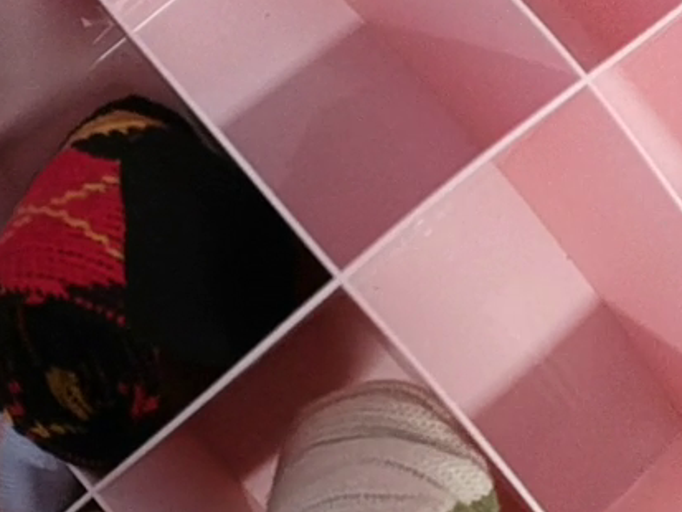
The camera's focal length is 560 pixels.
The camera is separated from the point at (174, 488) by 11 centimeters.
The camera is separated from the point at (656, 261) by 11 centimeters.
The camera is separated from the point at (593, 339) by 15 centimeters.
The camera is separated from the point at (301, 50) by 16 centimeters.
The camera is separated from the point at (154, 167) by 10 centimeters.
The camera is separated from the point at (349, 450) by 8 centimeters.
